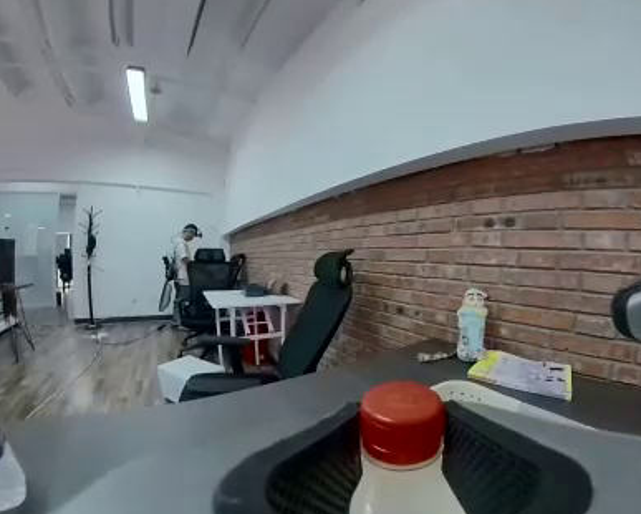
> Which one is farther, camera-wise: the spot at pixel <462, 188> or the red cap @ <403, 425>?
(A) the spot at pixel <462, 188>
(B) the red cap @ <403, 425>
(A)
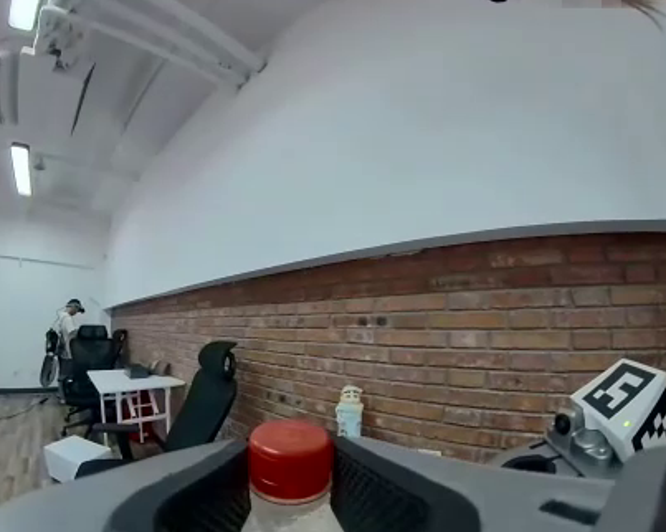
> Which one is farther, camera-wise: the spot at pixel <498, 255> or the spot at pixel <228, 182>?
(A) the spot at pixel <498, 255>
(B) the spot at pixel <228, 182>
(B)
